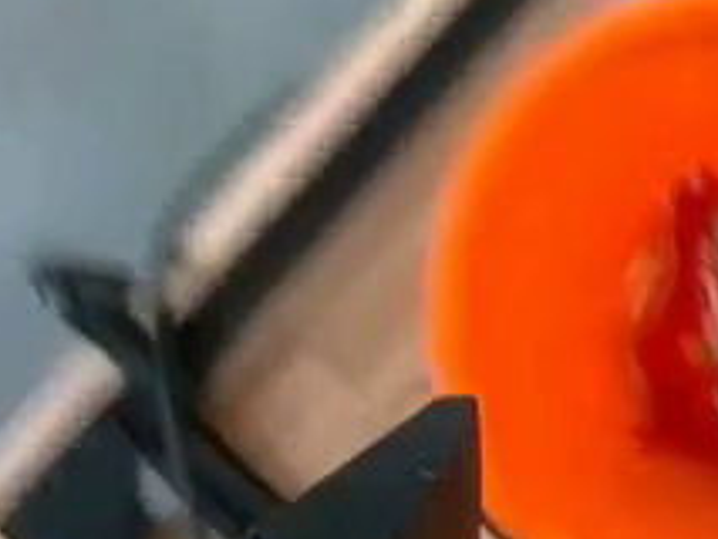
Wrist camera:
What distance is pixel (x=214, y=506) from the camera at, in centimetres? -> Approx. 41.2 cm.
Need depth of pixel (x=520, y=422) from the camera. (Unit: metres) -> Approx. 0.285 m.
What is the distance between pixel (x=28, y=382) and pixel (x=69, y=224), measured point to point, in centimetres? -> Approx. 19.3 cm.
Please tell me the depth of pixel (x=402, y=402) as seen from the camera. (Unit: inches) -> Approx. 16.3 in.
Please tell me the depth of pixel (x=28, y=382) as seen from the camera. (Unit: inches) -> Approx. 54.6 in.
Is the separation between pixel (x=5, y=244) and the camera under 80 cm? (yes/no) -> No.
